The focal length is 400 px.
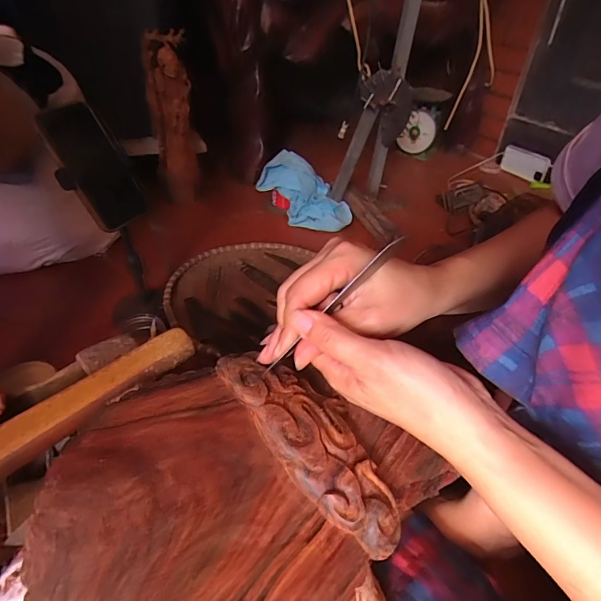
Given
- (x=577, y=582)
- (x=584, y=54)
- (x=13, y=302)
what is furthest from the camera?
(x=584, y=54)

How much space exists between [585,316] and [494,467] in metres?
0.106

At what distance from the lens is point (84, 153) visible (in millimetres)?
521

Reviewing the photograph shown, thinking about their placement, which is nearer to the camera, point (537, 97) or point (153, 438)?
point (153, 438)

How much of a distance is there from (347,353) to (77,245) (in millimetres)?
761

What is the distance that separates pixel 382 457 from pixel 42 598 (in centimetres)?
19.9

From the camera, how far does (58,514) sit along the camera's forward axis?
0.196 m

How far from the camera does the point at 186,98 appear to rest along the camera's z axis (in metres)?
0.931

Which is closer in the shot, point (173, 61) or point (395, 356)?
point (395, 356)

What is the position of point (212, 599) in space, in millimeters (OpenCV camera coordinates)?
(-42, 142, 189)

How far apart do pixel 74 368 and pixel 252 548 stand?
342 millimetres

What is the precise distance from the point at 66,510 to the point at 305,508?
0.412 feet

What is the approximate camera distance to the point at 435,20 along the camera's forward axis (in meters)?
1.029

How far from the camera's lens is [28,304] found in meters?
0.725

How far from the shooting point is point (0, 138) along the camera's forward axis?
64.1cm

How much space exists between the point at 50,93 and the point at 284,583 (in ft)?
2.859

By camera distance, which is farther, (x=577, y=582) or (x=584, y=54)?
(x=584, y=54)

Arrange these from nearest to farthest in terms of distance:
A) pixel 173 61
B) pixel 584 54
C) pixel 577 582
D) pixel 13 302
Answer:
pixel 577 582 → pixel 13 302 → pixel 173 61 → pixel 584 54

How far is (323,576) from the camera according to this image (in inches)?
8.38

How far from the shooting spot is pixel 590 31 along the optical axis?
3.398ft

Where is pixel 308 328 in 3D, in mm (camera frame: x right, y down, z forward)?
(5, 17, 244)

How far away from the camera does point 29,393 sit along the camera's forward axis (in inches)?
17.09

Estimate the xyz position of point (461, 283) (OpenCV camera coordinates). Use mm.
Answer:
(117, -13, 290)
